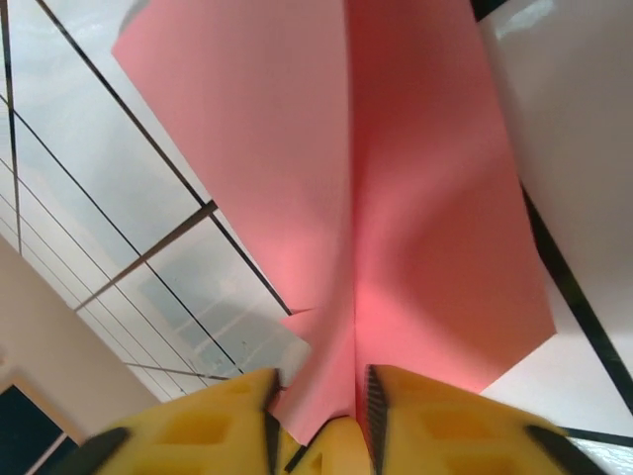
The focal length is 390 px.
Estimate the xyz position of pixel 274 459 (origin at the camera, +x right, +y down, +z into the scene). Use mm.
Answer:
(-9, 49, 88)

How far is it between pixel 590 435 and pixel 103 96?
180 mm

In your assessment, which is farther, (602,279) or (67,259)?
(67,259)

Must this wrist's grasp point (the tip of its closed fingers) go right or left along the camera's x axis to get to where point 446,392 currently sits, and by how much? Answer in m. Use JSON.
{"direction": "right", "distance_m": 0.023}

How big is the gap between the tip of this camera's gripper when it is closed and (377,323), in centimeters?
2.8

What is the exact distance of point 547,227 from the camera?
71 millimetres

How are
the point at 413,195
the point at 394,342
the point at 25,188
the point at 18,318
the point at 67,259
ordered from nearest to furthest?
the point at 413,195, the point at 394,342, the point at 25,188, the point at 67,259, the point at 18,318

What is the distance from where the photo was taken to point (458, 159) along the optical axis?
7.2 cm

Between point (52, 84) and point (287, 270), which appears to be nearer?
point (287, 270)

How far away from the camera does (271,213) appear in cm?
11.9

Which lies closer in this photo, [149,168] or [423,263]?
[423,263]

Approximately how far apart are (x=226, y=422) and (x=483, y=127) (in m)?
0.068

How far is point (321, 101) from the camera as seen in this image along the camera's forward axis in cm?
8.2

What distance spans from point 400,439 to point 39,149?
239 mm

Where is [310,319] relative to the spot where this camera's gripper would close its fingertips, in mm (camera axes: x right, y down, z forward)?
(-4, -6, 52)

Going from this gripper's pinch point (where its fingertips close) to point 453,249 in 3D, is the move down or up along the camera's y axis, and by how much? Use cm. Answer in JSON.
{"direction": "up", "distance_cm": 3.3}

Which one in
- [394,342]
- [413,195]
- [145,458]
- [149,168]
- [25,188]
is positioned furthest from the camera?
[25,188]

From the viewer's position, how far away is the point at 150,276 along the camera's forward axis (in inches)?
9.14

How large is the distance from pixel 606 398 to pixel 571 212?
0.163 feet

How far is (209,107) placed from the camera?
0.106 metres

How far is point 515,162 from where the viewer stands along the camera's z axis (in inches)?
2.67

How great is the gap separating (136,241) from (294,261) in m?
0.121

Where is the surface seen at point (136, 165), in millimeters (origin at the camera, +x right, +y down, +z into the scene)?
(-71, -30, 154)

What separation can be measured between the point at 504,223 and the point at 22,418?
2.381 feet

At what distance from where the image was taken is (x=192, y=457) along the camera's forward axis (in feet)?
0.188

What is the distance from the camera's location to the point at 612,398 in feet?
0.283

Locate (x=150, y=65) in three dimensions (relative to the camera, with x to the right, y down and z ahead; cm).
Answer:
(-4.7, -5.0, 11.0)
